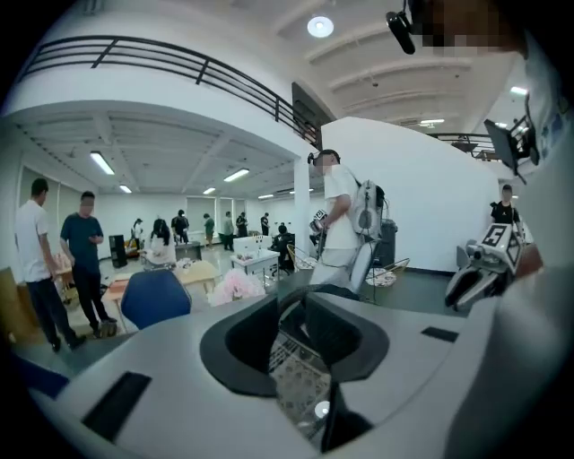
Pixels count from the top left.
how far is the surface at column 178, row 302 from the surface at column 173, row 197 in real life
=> 5.71 m
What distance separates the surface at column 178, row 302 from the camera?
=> 0.63 m
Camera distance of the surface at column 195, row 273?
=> 1.48 m
